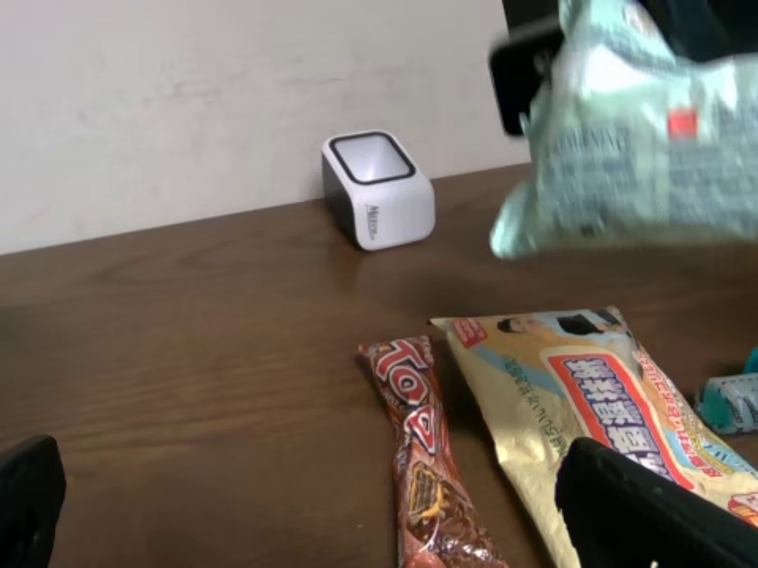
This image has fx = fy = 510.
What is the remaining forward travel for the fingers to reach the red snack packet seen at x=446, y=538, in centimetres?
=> 8.8 centimetres.
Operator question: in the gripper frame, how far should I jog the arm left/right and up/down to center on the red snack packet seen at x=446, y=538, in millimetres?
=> It's 64 millimetres right and 136 millimetres down in the gripper's frame.
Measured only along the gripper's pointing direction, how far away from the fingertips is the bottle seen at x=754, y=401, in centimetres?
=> Approximately 15.7 centimetres.
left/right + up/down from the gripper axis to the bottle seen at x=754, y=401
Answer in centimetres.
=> To center the bottle seen at x=754, y=401 on the tool axis, the gripper moves 25.2 centimetres right and 11.2 centimetres down.
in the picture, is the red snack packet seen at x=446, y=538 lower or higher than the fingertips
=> In the picture, the red snack packet seen at x=446, y=538 appears lower than the fingertips.
